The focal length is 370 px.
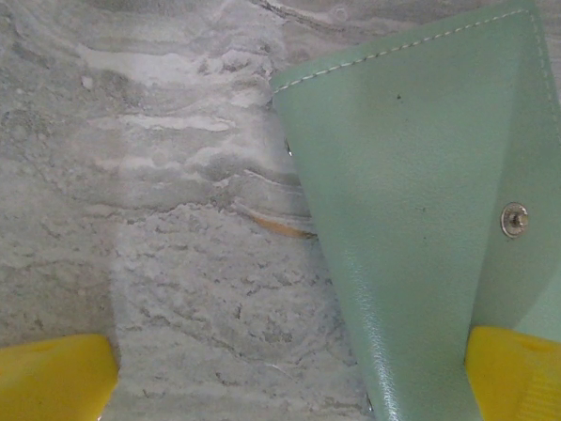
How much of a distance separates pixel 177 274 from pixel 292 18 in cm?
7.3

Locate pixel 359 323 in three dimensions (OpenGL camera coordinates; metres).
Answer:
(0.019, -0.027, -0.089)

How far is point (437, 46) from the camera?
0.277ft

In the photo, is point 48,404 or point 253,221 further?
point 253,221

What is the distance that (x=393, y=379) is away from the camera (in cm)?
9.0

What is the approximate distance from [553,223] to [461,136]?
3.5 cm

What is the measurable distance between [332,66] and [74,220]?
7.0cm

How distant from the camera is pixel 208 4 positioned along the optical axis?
0.091m

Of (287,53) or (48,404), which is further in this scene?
(287,53)

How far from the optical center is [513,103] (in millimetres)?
89

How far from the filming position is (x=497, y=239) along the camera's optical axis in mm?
90

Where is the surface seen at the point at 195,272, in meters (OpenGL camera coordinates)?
(-0.022, -0.016, -0.095)

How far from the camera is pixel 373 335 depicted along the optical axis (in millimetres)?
88

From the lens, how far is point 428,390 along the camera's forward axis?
3.54 inches

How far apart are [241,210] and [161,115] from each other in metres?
0.031

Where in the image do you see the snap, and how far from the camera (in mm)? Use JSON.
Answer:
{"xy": [514, 219], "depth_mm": 91}

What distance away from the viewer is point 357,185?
82 mm
